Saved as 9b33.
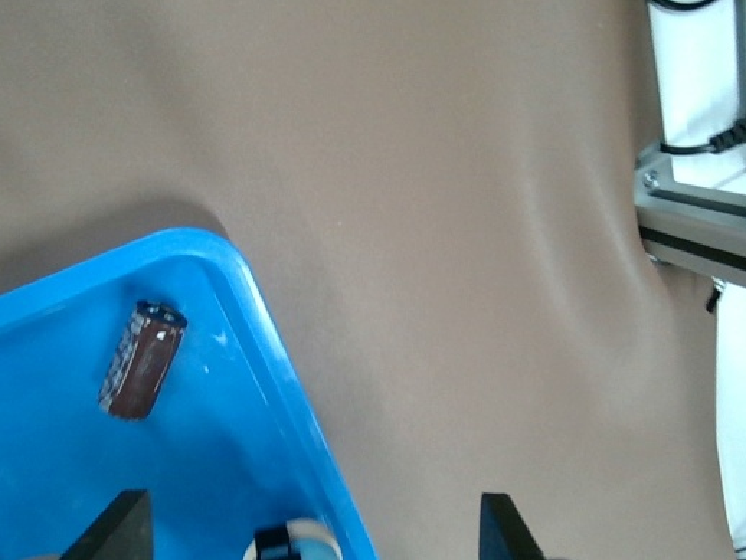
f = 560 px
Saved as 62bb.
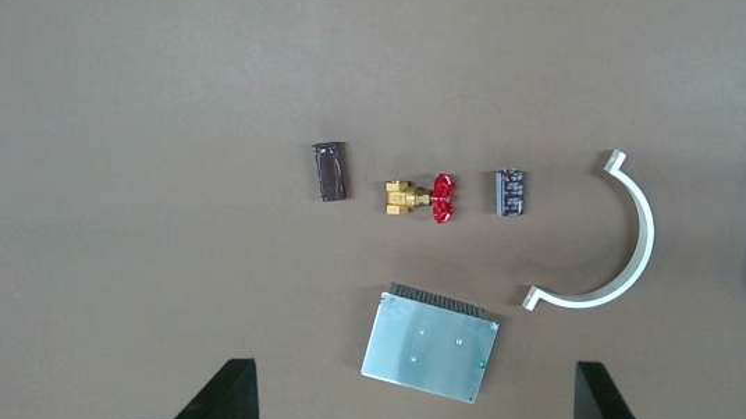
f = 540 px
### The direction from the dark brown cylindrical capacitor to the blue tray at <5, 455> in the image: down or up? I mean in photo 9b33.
down

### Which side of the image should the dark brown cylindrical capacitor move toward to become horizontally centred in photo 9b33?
right

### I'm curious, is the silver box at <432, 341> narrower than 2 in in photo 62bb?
no

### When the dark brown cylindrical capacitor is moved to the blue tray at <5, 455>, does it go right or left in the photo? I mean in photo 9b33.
left

